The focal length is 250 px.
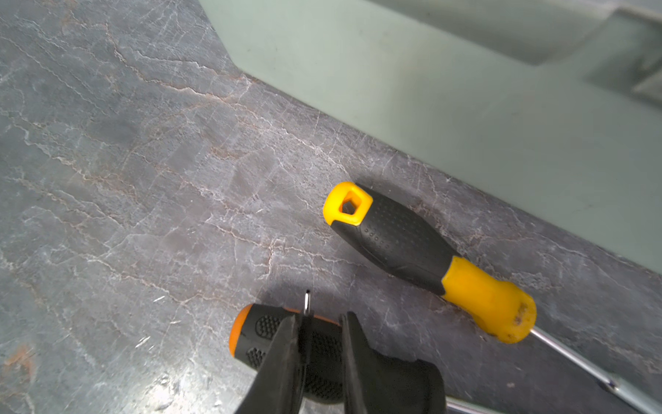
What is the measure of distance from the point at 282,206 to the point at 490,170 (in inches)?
4.50

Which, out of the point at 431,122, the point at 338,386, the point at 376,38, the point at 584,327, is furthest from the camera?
the point at 584,327

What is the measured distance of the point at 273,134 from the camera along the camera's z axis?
165mm

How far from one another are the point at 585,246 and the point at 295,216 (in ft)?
0.554

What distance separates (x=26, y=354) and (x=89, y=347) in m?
0.034

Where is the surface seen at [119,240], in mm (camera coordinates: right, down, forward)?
(-130, 19, 144)

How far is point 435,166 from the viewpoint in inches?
5.90

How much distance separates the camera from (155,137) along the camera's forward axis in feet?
0.534

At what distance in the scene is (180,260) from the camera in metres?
0.142

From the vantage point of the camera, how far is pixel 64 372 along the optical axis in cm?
12.5

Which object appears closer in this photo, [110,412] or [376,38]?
[376,38]

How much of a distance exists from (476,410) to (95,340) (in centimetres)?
20.0

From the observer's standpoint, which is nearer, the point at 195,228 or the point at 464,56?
the point at 464,56

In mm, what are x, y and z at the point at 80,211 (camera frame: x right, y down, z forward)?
(-160, 3, 148)

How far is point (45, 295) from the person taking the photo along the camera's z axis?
0.441ft

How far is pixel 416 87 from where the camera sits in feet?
0.337

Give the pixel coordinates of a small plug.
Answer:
[307, 300]

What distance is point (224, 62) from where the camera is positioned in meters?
0.182
